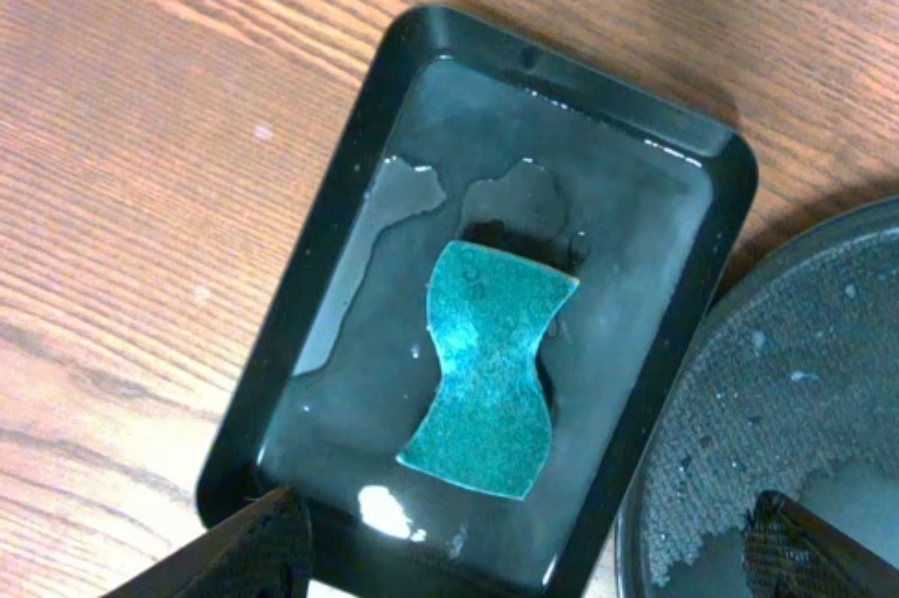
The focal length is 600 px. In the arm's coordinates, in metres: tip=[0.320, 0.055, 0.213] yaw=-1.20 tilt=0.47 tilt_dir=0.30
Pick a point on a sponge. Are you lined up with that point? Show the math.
Sponge: at (490, 371)
Spot straight below the gripper: (511, 384)
Gap right in the picture ~ -0.010 m
Gap up in the picture ~ 0.006 m
Picture right, in the arm's axes = (cos(yaw), sin(yaw)) = (cos(-1.20), sin(-1.20)) = (0.362, -0.932)
Picture up, in the arm's axes = (-sin(yaw), cos(yaw)) = (0.932, 0.362)
Move = gap right * picture right + gap up * picture up = -0.010 * (0.362, -0.932) + 0.006 * (0.932, 0.362) = (0.002, 0.011) m
Target = tip + move = (0.320, 0.055) + (0.002, 0.011) = (0.322, 0.066) m
Distance to move = sqrt(0.002**2 + 0.011**2) = 0.011 m
Lined up (within 0.02 m)? 0.011 < 0.02, so yes
